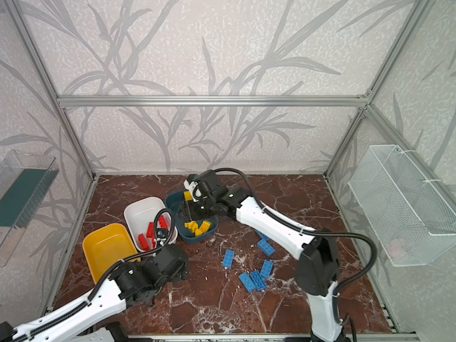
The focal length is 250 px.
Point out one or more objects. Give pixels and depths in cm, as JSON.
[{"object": "blue lego brick", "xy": [230, 254], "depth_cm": 94.0}]
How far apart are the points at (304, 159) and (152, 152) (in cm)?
73.7
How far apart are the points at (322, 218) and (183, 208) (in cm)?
65.1
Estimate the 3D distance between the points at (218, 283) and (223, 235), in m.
0.20
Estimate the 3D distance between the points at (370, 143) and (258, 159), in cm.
45.0
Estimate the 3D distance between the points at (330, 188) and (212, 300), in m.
0.81
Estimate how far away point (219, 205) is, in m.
0.64
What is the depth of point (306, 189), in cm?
117.6
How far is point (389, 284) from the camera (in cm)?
89.0
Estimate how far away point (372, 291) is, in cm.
87.3
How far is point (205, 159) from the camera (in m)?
1.22
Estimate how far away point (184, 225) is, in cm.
98.1
